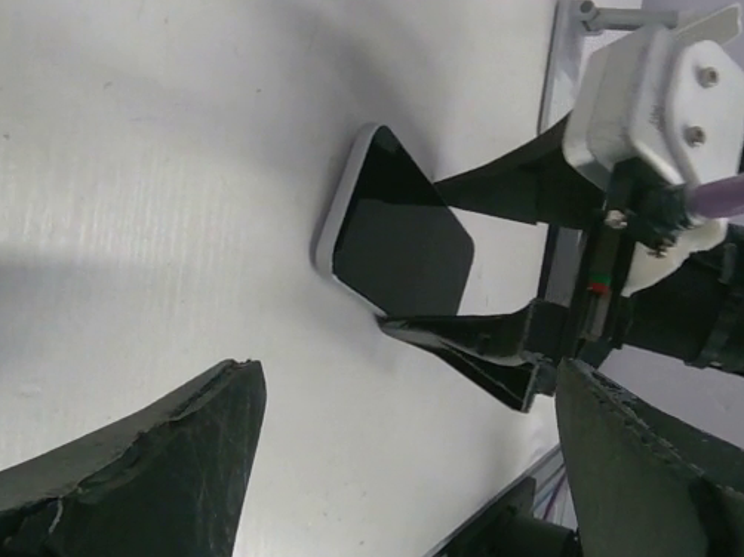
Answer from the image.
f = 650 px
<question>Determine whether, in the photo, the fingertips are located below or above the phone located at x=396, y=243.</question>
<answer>The fingertips appear below the phone located at x=396, y=243 in the photo.</answer>
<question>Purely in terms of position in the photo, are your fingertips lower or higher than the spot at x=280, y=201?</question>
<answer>In the photo, the fingertips appear lower than the spot at x=280, y=201.</answer>
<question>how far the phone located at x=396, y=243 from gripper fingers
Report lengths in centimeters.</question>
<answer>I'd put it at 16.0 cm.</answer>
